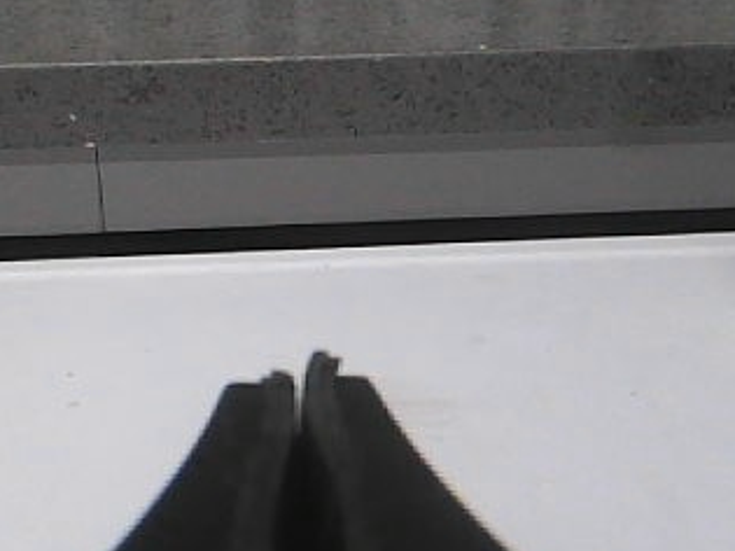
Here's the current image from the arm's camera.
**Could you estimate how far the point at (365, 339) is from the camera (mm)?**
Roughly 472 millimetres from the viewpoint.

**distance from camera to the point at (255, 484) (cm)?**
Somewhere near 9.9 centimetres.

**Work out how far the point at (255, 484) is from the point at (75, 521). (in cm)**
Straight line: 29.6 centimetres.

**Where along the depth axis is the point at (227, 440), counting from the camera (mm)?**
109 millimetres or so.

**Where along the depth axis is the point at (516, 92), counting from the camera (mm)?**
Estimated at 504 millimetres.

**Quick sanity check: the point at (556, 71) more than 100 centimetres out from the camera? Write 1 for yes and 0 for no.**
0

